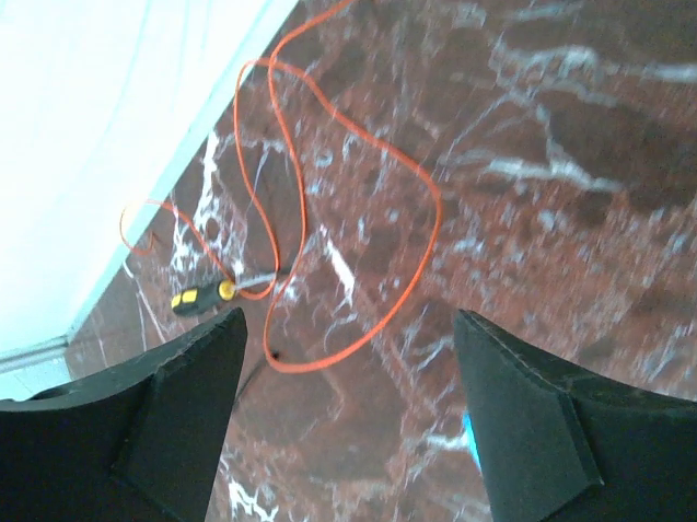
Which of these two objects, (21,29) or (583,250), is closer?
(583,250)

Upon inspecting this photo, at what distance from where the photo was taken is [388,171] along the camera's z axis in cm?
23.6

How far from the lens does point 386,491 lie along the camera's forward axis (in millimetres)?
278

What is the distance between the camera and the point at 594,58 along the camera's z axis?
0.535 feet

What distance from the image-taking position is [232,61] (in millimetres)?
309

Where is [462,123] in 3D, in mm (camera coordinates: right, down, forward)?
(54, -65, 203)

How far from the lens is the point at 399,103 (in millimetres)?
224

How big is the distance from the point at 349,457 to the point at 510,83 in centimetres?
25.1

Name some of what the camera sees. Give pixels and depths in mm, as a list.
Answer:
- yellow-and-black screwdriver (201, 297): 362 mm
- thin dark strip (250, 377): 367 mm

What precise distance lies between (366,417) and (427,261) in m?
0.118

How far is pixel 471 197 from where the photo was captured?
8.13 inches

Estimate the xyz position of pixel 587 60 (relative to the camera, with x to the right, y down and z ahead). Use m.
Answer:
(0.093, -0.078, 0.165)

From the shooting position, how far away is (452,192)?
0.698 feet

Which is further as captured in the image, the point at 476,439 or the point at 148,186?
the point at 148,186

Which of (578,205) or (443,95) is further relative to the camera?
(443,95)

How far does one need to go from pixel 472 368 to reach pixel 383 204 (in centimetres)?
13.3

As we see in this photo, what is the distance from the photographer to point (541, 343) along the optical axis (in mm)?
194

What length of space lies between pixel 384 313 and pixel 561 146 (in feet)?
0.426
